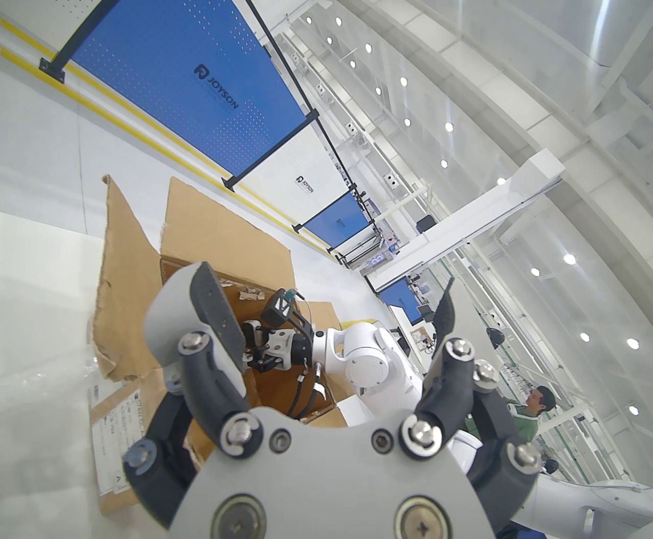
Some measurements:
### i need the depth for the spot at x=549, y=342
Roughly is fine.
Looks like 5.86 m.

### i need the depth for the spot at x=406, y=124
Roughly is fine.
Looks like 7.07 m.

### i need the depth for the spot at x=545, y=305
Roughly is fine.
Looks like 6.05 m.

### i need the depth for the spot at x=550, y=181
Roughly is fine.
Looks like 4.07 m.

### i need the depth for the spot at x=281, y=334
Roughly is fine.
Looks like 0.46 m.

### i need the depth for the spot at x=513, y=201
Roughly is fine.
Looks like 4.95 m.

